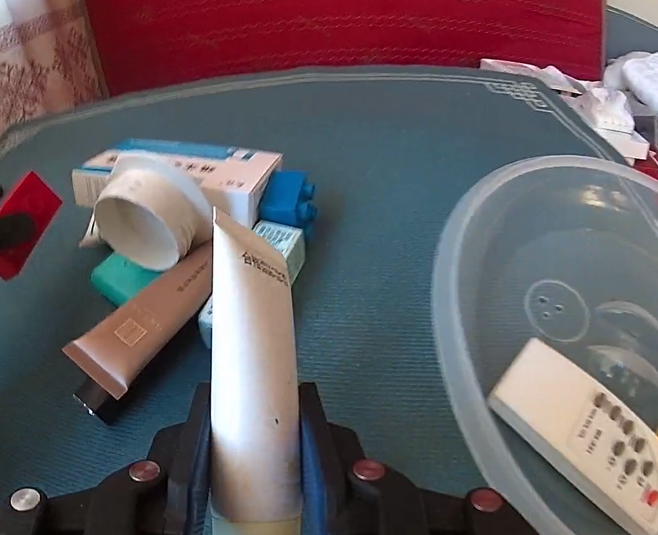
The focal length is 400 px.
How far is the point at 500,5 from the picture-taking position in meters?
0.95

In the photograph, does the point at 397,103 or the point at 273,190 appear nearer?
the point at 273,190

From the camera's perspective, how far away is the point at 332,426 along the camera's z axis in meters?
0.09

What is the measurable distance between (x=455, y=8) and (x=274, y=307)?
4.030 ft

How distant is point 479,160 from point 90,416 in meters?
0.30

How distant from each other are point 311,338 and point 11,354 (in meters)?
0.17

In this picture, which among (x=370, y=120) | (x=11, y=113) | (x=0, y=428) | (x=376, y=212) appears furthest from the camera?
(x=11, y=113)

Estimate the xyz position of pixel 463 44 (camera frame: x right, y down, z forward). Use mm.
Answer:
(440, -672, 1030)

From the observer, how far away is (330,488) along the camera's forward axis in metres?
0.07

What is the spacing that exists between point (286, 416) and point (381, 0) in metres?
1.17

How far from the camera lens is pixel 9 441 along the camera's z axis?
130 millimetres

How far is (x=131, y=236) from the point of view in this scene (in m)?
0.18

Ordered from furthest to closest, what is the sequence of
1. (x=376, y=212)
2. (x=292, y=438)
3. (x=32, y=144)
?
1. (x=32, y=144)
2. (x=376, y=212)
3. (x=292, y=438)

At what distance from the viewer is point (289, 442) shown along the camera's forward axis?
3.73 inches

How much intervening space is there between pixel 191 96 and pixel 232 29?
71.1 cm

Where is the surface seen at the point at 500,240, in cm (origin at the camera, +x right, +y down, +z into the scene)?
(9.0, -1.5, 19.3)

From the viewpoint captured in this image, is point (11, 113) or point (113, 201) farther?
point (11, 113)

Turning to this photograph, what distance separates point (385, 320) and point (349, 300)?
0.02m

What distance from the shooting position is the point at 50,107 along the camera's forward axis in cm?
70.4

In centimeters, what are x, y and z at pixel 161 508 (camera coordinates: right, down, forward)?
(-3.1, 4.8, 6.3)

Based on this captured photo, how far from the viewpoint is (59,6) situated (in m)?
0.70

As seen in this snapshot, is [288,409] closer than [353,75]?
Yes

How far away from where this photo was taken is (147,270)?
192 millimetres
